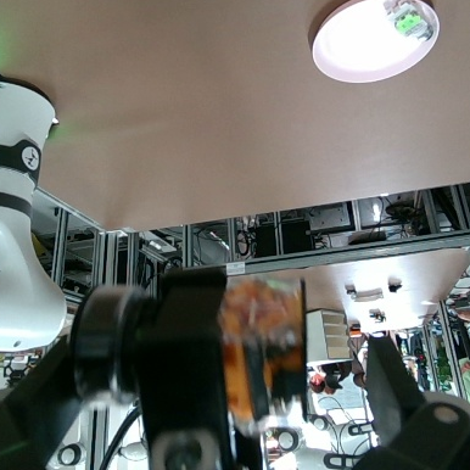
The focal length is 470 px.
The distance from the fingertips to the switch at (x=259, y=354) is 2.6 centimetres.
